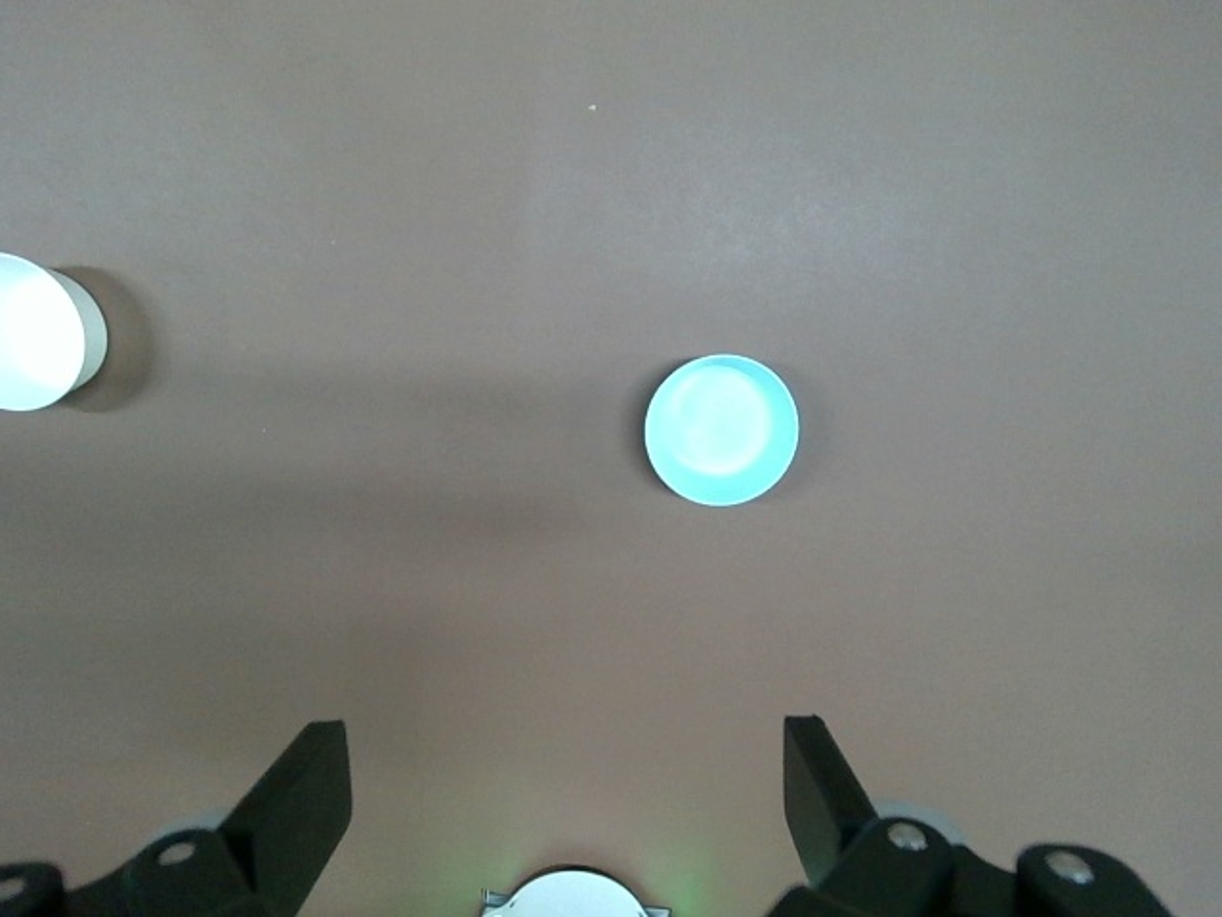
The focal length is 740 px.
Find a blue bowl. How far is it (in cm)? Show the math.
Position in the image: (720, 430)
Opposite edges: (644, 430), (799, 430)
Apparent span = 799 − 644 = 155 px
Physical span ≈ 12.3 cm
Distance = focal length × physical span / apparent span = 740 × 12.3 / 155 = 58.7 cm
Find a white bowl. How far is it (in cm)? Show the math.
Position in the image: (39, 329)
Opposite edges: (54, 270), (54, 402)
Apparent span = 402 − 270 = 132 px
Physical span ≈ 10.1 cm
Distance = focal length × physical span / apparent span = 740 × 10.1 / 132 = 56.6 cm
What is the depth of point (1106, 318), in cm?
58.9
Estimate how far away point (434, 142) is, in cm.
57.2
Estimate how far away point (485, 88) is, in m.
0.562
